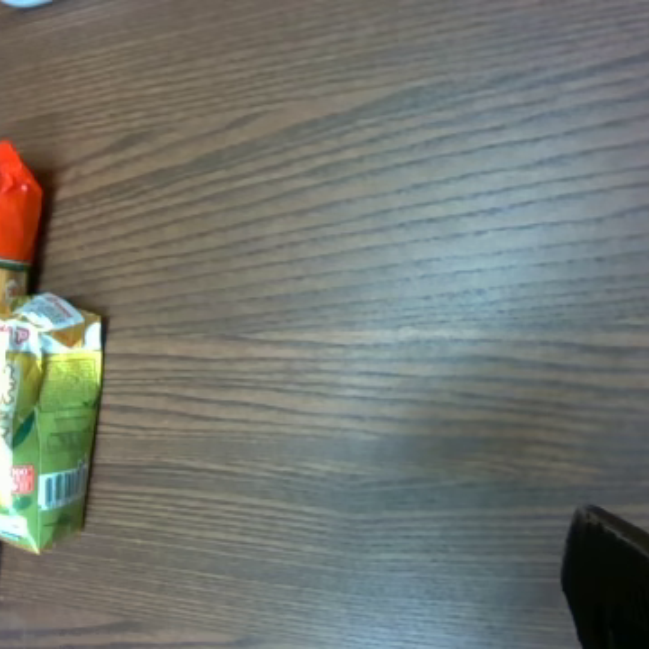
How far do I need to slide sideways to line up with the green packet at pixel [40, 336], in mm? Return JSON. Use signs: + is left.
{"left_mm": 130}
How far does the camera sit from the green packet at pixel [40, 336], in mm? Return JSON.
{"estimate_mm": 317}
